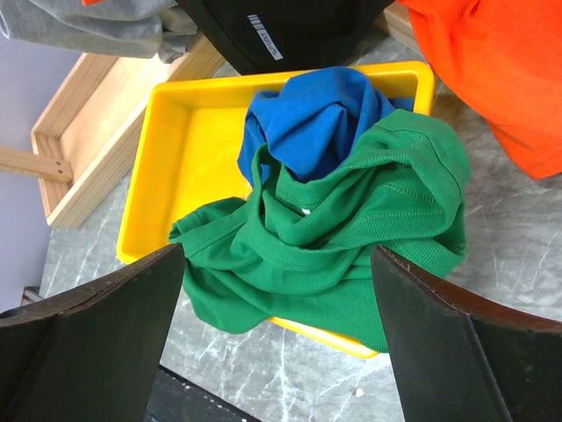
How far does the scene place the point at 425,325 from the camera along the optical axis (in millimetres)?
91

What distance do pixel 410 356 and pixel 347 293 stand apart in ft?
0.554

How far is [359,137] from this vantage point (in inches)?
10.70

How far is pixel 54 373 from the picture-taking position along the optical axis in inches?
2.70

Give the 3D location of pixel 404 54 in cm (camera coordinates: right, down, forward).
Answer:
(12.1, -15.9, 35.4)

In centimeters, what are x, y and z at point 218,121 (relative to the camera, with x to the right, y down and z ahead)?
(-9.7, -12.2, 48.3)

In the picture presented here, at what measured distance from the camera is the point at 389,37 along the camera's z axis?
1.199 feet

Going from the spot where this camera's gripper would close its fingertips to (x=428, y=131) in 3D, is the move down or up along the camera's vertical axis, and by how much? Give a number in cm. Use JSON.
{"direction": "up", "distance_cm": 7.0}

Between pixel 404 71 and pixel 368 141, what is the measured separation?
0.077 metres

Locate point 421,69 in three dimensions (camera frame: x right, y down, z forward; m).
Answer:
(0.110, -0.114, 0.280)

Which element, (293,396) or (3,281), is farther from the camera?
(3,281)

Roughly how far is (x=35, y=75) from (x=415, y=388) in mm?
872

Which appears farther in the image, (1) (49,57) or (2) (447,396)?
(1) (49,57)

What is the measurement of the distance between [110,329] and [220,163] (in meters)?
0.393

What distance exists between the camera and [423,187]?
23.5cm

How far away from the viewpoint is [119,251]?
0.462 metres

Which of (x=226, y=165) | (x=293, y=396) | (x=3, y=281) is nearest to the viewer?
(x=293, y=396)

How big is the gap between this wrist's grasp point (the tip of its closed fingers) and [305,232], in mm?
112

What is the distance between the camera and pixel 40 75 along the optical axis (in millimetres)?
700

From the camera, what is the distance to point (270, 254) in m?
0.282

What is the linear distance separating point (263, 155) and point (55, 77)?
0.635 metres

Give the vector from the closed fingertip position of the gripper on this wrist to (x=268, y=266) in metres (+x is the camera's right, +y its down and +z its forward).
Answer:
(-0.012, 0.032, 0.151)

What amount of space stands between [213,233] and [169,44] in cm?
26.1

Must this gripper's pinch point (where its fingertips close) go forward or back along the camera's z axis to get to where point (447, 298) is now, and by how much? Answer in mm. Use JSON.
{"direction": "back", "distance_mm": 62}

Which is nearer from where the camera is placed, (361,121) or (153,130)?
(361,121)

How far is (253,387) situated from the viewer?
39.6cm

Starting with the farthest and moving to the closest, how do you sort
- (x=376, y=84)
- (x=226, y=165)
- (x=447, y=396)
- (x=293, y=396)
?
(x=226, y=165), (x=293, y=396), (x=376, y=84), (x=447, y=396)
